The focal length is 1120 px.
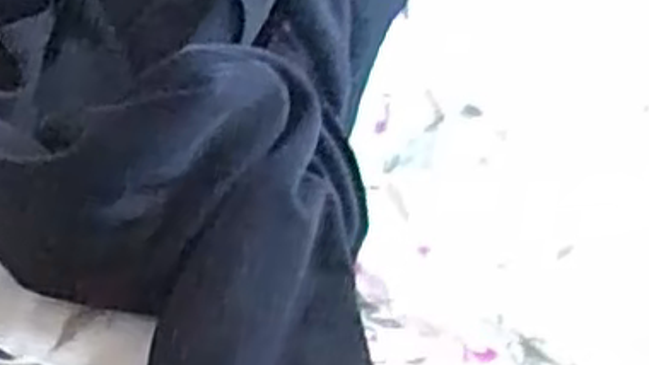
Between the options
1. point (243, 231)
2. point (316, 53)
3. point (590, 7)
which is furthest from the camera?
point (590, 7)

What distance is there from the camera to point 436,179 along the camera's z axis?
94.0cm

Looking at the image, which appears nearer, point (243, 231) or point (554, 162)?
point (243, 231)

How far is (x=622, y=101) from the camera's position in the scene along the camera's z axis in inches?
38.00

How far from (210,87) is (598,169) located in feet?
1.091

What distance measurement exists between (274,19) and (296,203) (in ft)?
0.730

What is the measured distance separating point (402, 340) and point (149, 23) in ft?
1.199

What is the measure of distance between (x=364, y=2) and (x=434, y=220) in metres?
0.219

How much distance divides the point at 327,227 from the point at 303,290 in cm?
5.8

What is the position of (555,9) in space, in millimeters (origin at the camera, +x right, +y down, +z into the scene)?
(218, -164, 1059)

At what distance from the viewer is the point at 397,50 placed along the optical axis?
996mm

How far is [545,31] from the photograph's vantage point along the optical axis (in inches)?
40.99

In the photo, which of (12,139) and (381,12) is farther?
(381,12)

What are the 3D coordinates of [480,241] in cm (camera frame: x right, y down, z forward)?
(12.1, 4.5, 87.1)

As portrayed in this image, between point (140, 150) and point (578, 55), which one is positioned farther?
point (578, 55)

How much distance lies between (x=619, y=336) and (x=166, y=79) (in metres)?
0.371

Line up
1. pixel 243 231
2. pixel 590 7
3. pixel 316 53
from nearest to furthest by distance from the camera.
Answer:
pixel 243 231
pixel 316 53
pixel 590 7

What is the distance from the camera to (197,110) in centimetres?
80.6

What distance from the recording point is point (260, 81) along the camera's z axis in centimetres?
81.9

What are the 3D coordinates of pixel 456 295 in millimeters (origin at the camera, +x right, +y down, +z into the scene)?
(98, 84, 835)

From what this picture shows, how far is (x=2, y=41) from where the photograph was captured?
1.009 m

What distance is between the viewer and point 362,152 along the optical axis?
93.5 centimetres

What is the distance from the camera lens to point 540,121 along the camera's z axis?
0.964 meters
